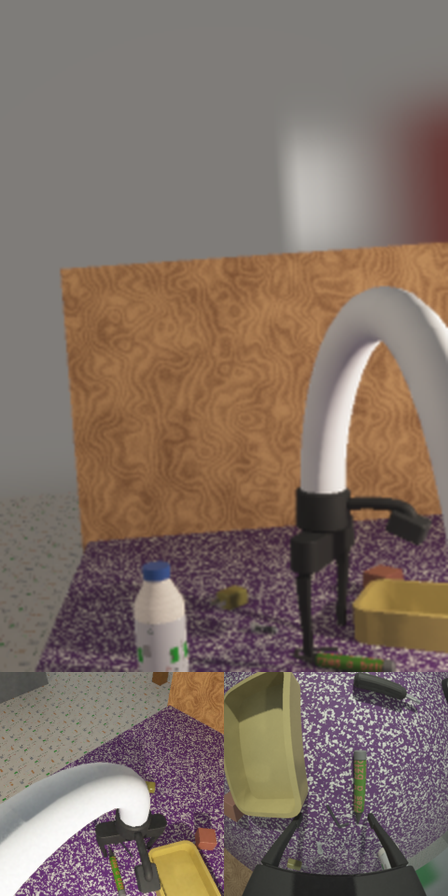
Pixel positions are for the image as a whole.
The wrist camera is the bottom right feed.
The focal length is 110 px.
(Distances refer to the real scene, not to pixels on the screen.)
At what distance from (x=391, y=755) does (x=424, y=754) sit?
0.068 m

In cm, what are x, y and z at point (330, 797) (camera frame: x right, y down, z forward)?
(-0.8, 1.9, 16.0)

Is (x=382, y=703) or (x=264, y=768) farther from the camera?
(x=264, y=768)

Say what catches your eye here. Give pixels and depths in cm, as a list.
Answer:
- hex key [335, 818]: 17.0 cm
- block [230, 807]: 12.1 cm
- tray [264, 745]: 12.5 cm
- marker [360, 782]: 13.6 cm
- screwdriver [381, 686]: 8.8 cm
- plug [295, 865]: 20.9 cm

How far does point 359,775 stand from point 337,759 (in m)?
0.035

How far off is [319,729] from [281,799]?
11.4 cm

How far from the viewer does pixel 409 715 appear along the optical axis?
11.6cm

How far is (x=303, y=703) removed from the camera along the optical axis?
111mm

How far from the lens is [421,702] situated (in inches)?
4.13

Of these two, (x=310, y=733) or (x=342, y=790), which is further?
(x=342, y=790)

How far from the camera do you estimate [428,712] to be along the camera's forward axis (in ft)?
0.364

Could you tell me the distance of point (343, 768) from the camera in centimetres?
14.5

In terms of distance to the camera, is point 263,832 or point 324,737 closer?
point 324,737

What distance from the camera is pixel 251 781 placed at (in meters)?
0.143

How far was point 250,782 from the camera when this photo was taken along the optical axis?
14.3 centimetres

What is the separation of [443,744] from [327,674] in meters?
0.231

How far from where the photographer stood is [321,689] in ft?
0.341

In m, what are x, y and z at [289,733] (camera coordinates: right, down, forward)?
(-0.043, -0.047, 0.089)
